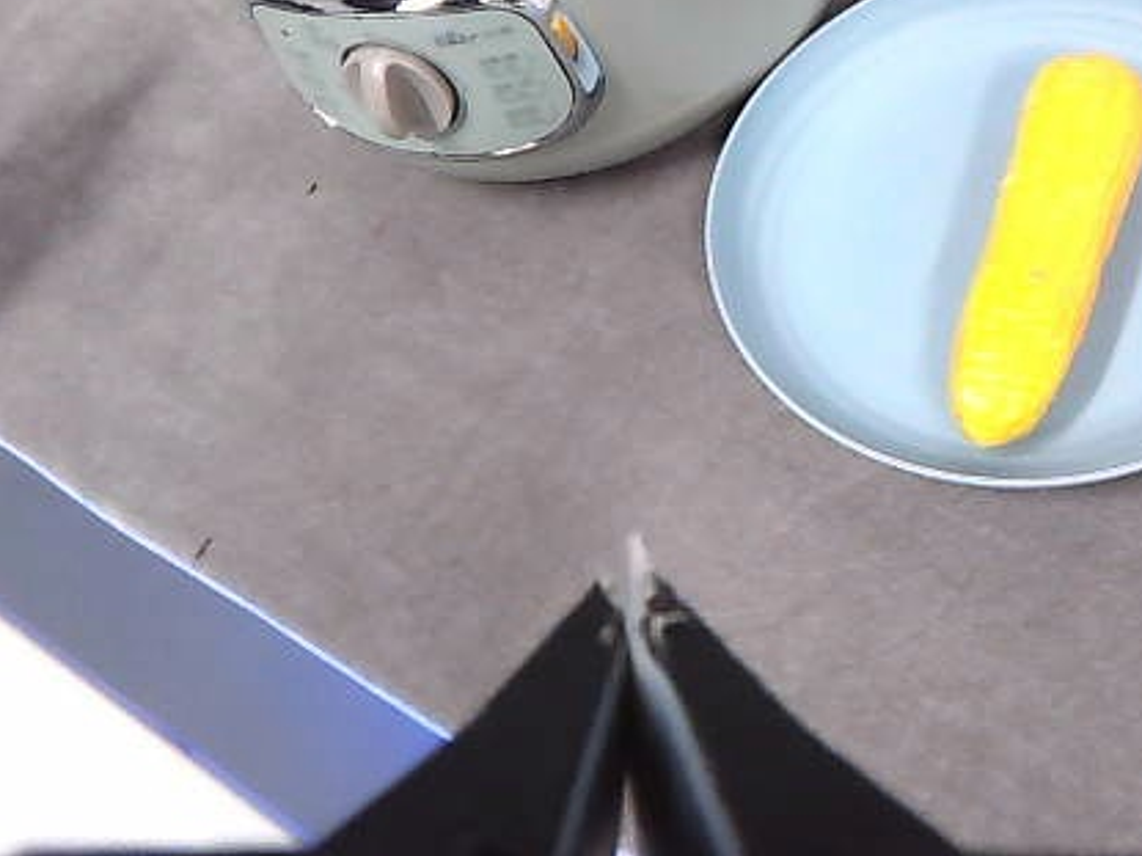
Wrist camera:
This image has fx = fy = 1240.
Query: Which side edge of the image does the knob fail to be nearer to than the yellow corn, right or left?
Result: right
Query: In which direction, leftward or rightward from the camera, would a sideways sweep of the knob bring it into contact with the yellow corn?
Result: rightward
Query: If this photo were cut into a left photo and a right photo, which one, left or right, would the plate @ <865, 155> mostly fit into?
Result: right
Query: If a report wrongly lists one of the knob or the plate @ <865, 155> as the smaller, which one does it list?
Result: the plate
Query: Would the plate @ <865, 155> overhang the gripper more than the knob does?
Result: yes
